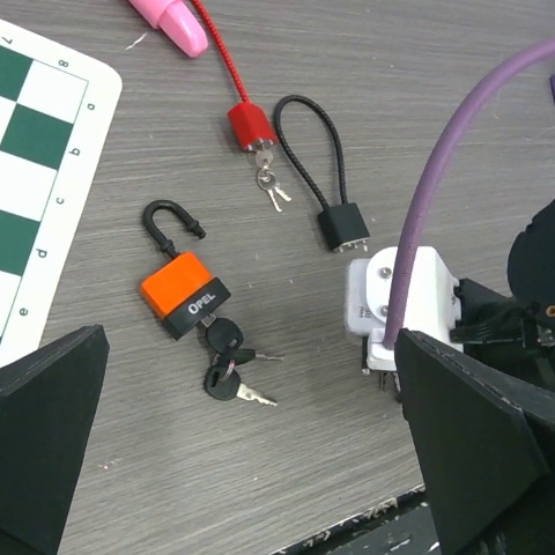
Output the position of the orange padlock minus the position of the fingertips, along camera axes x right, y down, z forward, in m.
(-0.045, -0.010, 0.166)
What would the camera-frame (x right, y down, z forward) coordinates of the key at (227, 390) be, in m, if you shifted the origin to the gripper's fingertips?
(-0.018, 0.055, 0.178)
